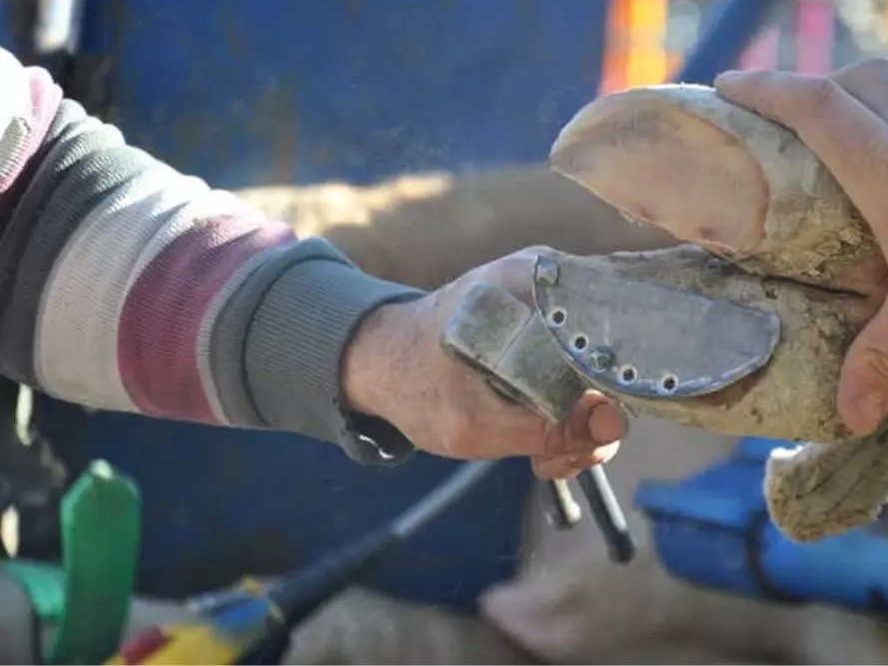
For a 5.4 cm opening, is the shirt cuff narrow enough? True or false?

False.

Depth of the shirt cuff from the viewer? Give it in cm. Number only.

116.8

